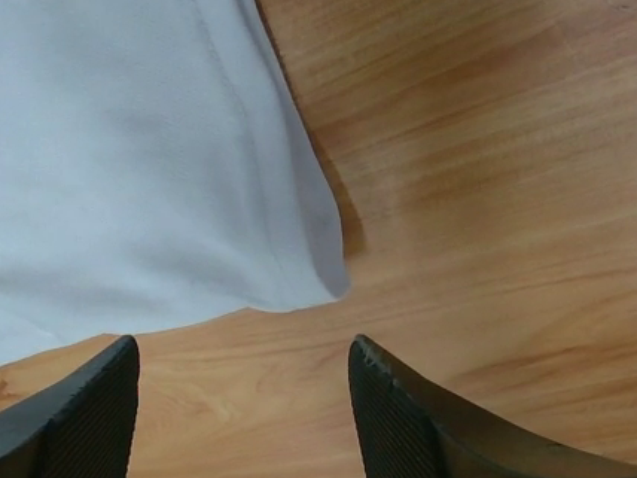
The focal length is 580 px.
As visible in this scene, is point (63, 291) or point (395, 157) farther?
point (63, 291)

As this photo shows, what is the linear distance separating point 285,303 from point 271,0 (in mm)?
85

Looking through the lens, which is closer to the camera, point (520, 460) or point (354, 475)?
point (520, 460)

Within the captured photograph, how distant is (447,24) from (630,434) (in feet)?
0.467

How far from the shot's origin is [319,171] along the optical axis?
0.557 ft

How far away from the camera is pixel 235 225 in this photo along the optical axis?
0.182m

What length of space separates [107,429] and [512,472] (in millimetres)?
78

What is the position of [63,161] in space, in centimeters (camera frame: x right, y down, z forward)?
(-8.6, -2.6, 18.6)

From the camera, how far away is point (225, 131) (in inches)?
6.57

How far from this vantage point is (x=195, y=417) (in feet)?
0.781

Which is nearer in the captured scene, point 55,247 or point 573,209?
point 573,209

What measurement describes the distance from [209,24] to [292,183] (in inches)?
1.90

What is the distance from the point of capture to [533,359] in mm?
187

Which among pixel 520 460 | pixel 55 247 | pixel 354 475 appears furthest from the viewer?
pixel 354 475

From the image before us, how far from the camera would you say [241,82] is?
0.522 feet

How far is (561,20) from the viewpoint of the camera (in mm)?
139

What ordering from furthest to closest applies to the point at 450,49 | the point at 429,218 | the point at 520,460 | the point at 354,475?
the point at 354,475 → the point at 429,218 → the point at 450,49 → the point at 520,460

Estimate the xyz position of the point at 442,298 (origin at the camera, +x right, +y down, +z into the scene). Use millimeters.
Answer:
(38, 19, 183)

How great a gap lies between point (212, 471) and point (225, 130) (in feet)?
0.542

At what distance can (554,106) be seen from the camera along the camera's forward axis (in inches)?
5.85

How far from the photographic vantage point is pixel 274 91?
6.20 inches

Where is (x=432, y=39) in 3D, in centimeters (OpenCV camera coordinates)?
(2.7, -4.8, 14.6)

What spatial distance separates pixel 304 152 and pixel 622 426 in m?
0.135
